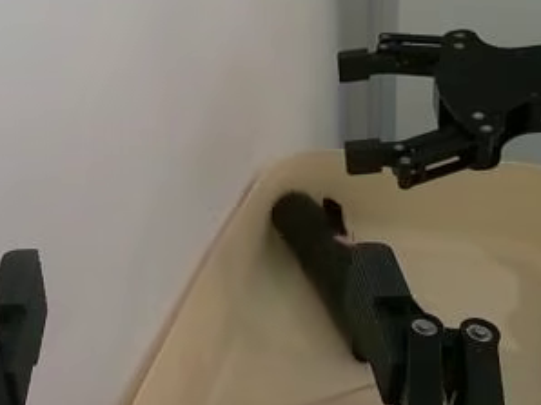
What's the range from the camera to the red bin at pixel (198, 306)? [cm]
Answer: 47.4
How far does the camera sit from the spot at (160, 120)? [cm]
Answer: 40.8
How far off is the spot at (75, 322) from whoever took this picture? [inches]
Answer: 13.7
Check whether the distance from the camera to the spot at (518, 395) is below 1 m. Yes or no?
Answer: Yes.
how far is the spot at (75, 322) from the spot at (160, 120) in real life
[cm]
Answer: 12.7
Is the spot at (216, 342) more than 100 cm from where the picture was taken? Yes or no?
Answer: No.
